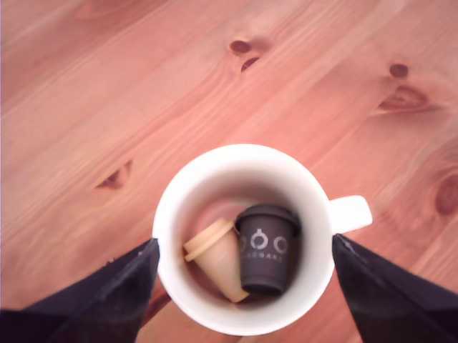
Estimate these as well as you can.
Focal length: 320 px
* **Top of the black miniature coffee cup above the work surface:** 0.06 meters
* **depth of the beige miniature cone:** 0.17 meters
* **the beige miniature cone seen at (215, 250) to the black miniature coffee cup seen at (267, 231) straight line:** 0.03 meters
